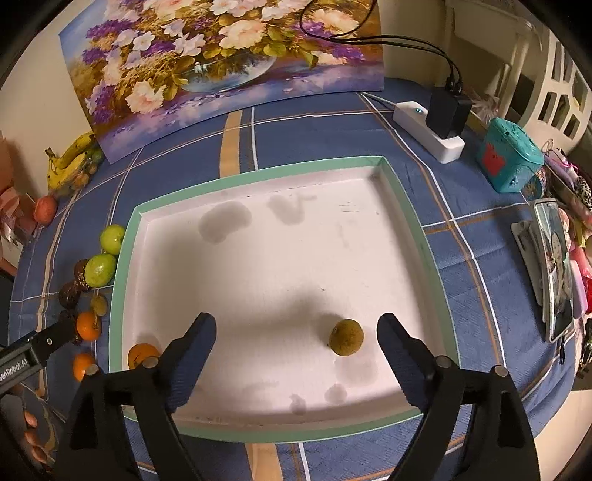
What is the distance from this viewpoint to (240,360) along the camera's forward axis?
0.164m

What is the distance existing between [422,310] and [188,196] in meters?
0.255

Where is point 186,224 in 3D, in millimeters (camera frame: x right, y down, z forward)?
(-120, -33, 229)

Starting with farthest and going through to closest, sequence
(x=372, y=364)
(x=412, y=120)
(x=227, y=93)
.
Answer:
(x=227, y=93), (x=412, y=120), (x=372, y=364)

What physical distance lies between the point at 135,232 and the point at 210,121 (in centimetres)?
24.2

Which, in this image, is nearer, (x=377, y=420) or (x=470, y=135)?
(x=377, y=420)

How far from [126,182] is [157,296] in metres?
0.237

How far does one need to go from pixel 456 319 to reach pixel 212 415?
0.223 m

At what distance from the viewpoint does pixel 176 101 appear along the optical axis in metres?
0.293

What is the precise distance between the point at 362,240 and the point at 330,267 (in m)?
0.039

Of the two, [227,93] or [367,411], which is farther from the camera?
[227,93]

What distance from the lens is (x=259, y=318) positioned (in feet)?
0.582

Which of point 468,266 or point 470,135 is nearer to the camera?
point 468,266

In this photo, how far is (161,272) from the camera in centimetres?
20.7

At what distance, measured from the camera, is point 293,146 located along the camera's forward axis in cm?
26.0

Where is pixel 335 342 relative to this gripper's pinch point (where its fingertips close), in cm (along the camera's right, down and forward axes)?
(2.7, 2.5, 1.7)

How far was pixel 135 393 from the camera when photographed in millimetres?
50

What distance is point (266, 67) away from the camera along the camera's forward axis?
28.0 centimetres

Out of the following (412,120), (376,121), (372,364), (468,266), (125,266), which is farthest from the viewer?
(376,121)

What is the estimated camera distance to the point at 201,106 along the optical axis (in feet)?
1.028

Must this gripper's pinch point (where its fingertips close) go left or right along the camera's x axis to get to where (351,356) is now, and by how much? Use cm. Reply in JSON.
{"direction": "right", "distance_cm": 4.2}

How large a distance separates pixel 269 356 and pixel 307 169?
17.5cm

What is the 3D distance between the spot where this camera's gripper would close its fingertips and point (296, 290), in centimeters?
5.6

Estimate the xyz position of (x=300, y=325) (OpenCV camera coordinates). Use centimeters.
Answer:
(0.4, 5.5, 17.2)

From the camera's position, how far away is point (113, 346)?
0.495 feet

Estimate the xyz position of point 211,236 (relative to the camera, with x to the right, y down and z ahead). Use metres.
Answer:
(-0.084, -0.018, 0.218)

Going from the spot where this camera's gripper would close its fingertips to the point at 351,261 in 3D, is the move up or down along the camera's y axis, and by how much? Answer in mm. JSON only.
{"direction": "up", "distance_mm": 30}
